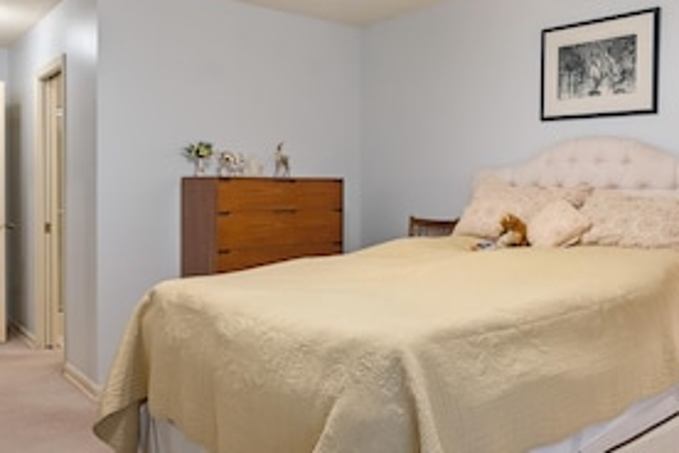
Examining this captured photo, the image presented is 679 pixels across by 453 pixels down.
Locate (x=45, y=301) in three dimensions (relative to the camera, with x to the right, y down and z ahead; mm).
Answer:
(-2155, 542, 5072)

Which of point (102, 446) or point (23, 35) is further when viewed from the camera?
point (23, 35)

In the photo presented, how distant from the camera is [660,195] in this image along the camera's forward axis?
2.92 meters

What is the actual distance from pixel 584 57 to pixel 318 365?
2.58 m

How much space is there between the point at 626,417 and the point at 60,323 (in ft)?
13.8

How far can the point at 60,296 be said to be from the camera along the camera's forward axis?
4.99 metres

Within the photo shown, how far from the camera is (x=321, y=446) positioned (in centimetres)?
141

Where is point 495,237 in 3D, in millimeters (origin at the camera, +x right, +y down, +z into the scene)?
(832, 52, 3299)

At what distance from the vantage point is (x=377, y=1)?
4214 millimetres

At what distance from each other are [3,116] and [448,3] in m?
3.70

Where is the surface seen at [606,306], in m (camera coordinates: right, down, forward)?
(0.84, 0.25, 1.94)

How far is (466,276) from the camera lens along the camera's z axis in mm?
2283

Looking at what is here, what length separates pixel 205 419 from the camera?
2.05m

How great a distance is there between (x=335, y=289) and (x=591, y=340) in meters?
0.82

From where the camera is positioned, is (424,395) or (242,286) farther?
(242,286)

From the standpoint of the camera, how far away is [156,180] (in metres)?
3.96

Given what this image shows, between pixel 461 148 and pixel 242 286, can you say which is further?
pixel 461 148

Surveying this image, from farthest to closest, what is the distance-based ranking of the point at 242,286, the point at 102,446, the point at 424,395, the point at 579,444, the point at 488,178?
the point at 488,178 → the point at 102,446 → the point at 242,286 → the point at 579,444 → the point at 424,395

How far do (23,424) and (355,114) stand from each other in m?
2.91

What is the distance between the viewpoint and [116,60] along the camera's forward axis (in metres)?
3.77

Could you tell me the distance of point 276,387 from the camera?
1656 mm

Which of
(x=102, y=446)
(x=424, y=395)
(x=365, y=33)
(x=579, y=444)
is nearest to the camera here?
(x=424, y=395)

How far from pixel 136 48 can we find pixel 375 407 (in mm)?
3100
